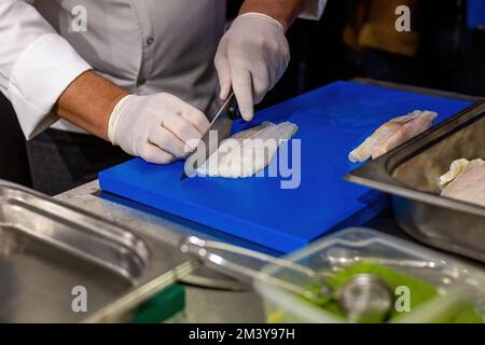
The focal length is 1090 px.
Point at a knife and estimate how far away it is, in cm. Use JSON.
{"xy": [212, 136], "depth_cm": 166.9}
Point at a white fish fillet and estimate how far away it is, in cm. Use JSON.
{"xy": [248, 151], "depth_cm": 163.3}
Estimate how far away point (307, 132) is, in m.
1.757
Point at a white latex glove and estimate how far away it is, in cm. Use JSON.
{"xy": [251, 59], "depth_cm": 180.6}
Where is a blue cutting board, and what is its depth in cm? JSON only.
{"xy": [264, 195], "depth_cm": 153.7}
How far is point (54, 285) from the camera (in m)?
1.377
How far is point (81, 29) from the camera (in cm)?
192.3
